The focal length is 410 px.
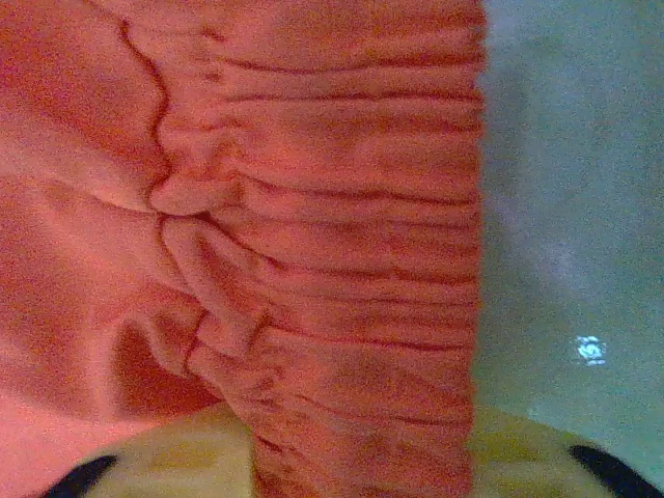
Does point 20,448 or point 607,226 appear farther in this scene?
point 20,448

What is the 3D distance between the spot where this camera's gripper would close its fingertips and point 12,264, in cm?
8.7

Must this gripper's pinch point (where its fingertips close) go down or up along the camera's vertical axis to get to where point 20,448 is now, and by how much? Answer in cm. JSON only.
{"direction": "down", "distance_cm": 2.5}

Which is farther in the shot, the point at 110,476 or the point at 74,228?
the point at 74,228

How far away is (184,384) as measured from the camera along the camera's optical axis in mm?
91

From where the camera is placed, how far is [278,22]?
0.215 feet

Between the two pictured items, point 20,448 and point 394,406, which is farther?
point 20,448

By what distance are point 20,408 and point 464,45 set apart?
144 millimetres

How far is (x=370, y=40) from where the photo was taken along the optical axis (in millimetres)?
63

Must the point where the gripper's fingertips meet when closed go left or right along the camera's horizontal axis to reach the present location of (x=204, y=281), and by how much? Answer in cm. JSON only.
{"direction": "left", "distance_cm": 2.7}

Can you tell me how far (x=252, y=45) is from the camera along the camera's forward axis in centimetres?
6.8

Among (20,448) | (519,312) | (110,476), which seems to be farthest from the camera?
(20,448)

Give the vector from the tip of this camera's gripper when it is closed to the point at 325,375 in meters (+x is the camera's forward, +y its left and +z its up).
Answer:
(-0.024, 0.003, 0.015)

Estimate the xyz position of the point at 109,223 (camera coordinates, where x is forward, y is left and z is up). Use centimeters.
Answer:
(8.7, 4.9, 0.6)

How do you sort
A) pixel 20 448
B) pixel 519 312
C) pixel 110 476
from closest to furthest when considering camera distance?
1. pixel 110 476
2. pixel 519 312
3. pixel 20 448

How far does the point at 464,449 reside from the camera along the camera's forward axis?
6.3 cm

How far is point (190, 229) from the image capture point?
0.078 meters

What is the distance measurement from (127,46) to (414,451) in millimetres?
94

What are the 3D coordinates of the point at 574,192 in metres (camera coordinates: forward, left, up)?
(0.072, -0.043, 0.010)

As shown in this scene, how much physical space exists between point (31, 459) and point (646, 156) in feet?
0.579

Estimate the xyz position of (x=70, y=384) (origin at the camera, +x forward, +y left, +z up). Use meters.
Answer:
(0.101, 0.067, -0.034)

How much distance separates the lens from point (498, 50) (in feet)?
0.226

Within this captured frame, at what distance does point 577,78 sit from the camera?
0.220 ft

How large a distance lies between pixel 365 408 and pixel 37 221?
8.7 cm

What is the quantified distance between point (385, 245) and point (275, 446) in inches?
1.70

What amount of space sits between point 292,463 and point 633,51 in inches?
3.57

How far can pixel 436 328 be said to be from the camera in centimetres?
6.6
